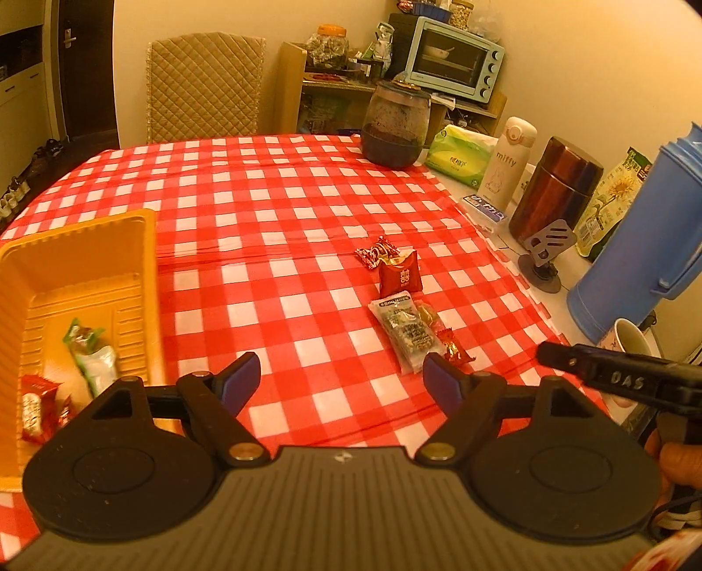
**Question:** nearer the camera? the white bottle at <504, 162> or the green-white wrapper at <90, 353>
Answer in a sentence.
**Answer:** Looking at the white bottle at <504, 162> and the green-white wrapper at <90, 353>, the camera sits closer to the green-white wrapper.

**Question:** The spot at pixel <371, 307> and the small red-gold candy at <452, 349>: distance? Answer in a sentence.
**Answer:** A straight line from the spot at pixel <371, 307> to the small red-gold candy at <452, 349> would be 0.094 m long.

**Question:** Which of these is closer to the viewer: the brown flask at <555, 189> or the red pouch at <399, 276>? Answer in a sentence.
**Answer:** Between the red pouch at <399, 276> and the brown flask at <555, 189>, the nearer to the camera turns out to be the red pouch.

